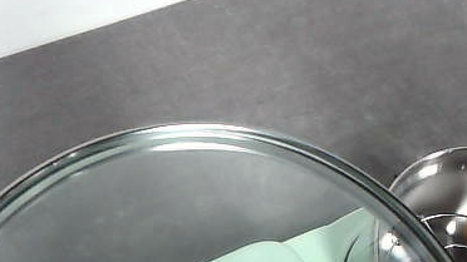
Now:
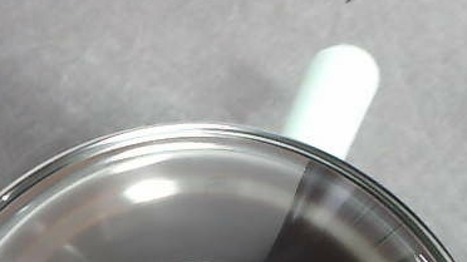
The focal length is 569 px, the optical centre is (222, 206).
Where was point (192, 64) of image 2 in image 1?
[450, 111]
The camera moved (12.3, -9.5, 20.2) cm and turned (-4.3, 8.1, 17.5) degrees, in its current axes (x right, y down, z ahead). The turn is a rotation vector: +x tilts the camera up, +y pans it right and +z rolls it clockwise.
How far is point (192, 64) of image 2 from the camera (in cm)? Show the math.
Same point in image 1: (450, 111)
Lens distortion: small
Without the rotation = (450, 111) rotated by (4.3, -8.1, -17.5) degrees = (322, 21)
Parallax in x = 322 - 192 = 130 px
Pixels from centre = 322 - 222 = 100 px
Depth = (focal length × move right - pixels from centre × move ahead) / parallax = (569 × 12.3 - 100 × 20.2) / 130 = (6998.7 - 2020) / 130 = 4978.7 / 130 = 38.3 cm
